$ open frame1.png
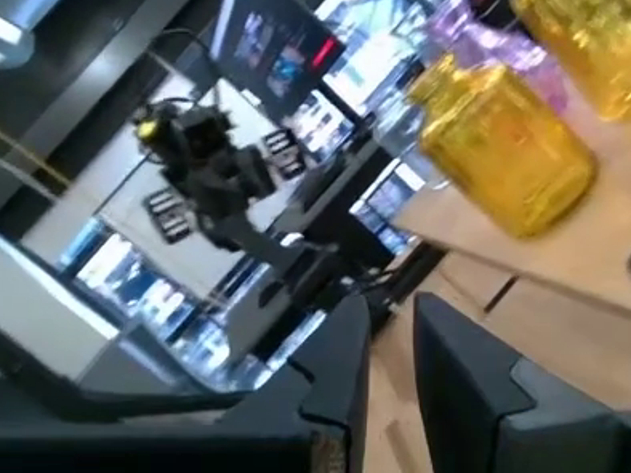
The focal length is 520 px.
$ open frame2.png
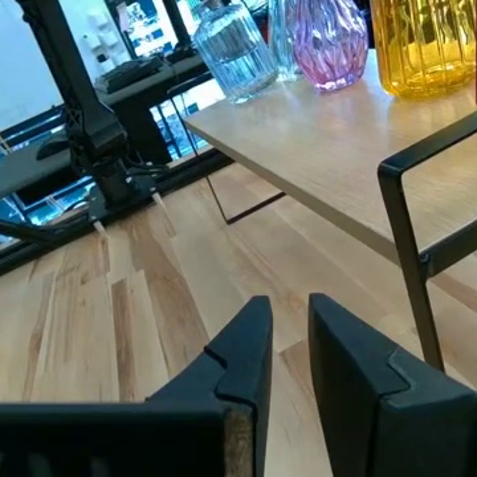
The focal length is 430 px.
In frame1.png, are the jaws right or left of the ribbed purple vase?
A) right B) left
B
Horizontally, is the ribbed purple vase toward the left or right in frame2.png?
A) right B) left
A
